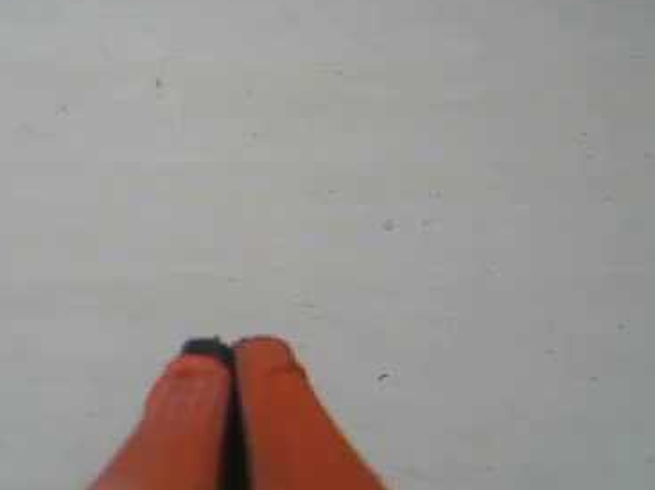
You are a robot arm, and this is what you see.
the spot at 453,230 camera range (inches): 16
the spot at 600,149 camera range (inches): 18
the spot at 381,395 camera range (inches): 13
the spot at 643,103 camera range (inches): 20
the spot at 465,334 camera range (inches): 14
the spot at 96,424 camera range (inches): 13
